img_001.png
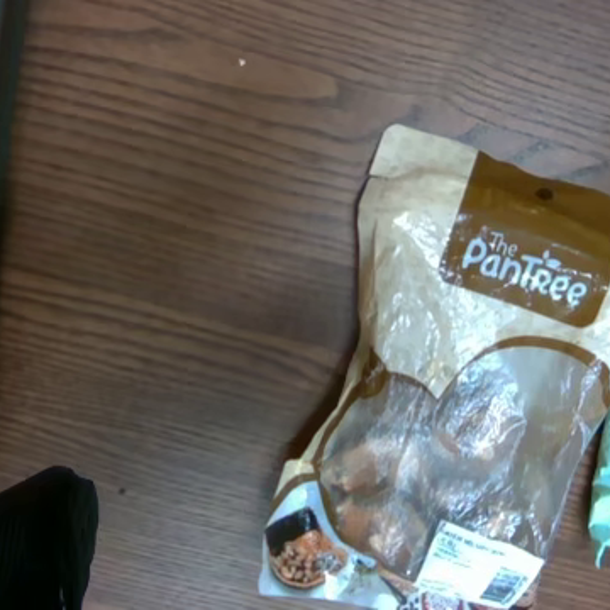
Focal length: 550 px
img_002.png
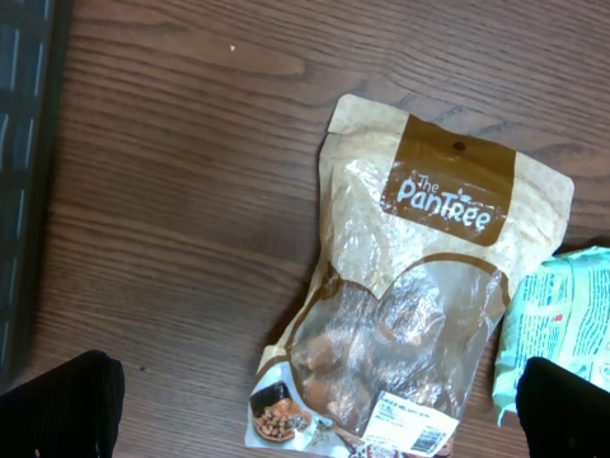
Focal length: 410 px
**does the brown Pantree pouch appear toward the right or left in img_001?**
right

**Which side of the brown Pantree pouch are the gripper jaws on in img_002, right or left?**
left

